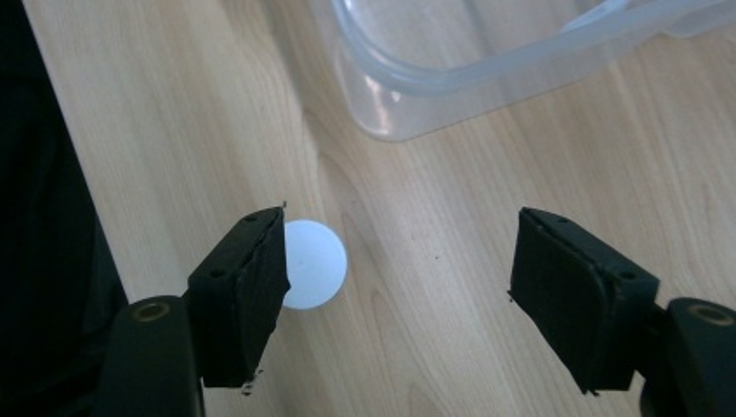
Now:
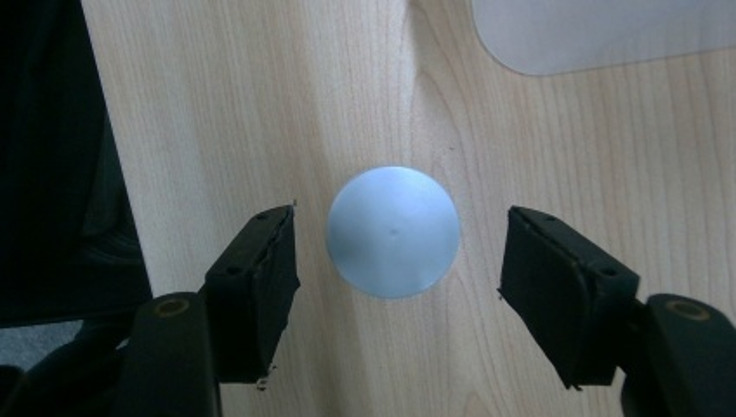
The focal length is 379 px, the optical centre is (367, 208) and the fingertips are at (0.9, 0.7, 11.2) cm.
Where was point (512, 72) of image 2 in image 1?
[384, 141]
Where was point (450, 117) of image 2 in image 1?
[348, 180]
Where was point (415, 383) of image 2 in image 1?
[366, 388]
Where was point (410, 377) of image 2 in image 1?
[361, 384]
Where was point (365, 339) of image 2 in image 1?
[319, 359]
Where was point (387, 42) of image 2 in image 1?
[293, 139]
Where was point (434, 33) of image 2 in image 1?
[324, 127]
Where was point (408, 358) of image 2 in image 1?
[356, 368]
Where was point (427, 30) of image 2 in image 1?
[319, 125]
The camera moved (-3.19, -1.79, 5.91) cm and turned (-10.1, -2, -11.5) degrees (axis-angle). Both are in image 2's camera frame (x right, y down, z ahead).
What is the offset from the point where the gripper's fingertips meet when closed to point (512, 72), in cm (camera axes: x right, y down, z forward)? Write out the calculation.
Match in image 1: (384, 141)
Lens distortion: small
With the camera's turn undone = (384, 141) rotated by (10.1, 2, 11.5) degrees = (419, 76)
Shift in x = 419 − 512 = -93 px
Pixels from centre = 419 − 367 = 52 px
Depth = (focal length × move right − pixels from centre × move ahead) / shift = (379 × (-3.19) − 52 × 5.91) / (-93) = (-1209.01 − 307.32) / (-93) = -1516.33 / (-93) = 16.3 cm
Right of the camera = (x − centre x) × depth / focal length = (512 − 367) × 16.3 / 379 = 6.2 cm
Down from the camera = (y − centre y) × depth / focal length = (72 − 208) × 16.3 / 379 = -5.8 cm
Offset = (right, down, depth) − fingertips = (6.2, -5.8, 16.3) − (0.9, 0.7, 11.2) = (5.3, -6.5, 5.1) cm
Would the fingertips close on that exact spot? no
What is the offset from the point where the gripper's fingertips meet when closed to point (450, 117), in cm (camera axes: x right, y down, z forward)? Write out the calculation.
Match in image 1: (348, 180)
Lens distortion: small
With the camera's turn undone = (348, 180) rotated by (10.1, 2, 11.5) degrees = (374, 110)
Shift in x = 374 − 450 = -76 px
Pixels from centre = 374 − 367 = 7 px
Depth = (focal length × move right − pixels from centre × move ahead) / shift = (379 × (-3.19) − 7 × 5.91) / (-76) = (-1209.01 − 41.37) / (-76) = -1250.38 / (-76) = 16.5 cm
Right of the camera = (x − centre x) × depth / focal length = (450 − 367) × 16.5 / 379 = 3.6 cm
Down from the camera = (y − centre y) × depth / focal length = (117 − 208) × 16.5 / 379 = -4.0 cm
Offset = (right, down, depth) − fingertips = (3.6, -4.0, 16.5) − (0.9, 0.7, 11.2) = (2.7, -4.7, 5.3) cm
Would the fingertips close on that exact spot? no
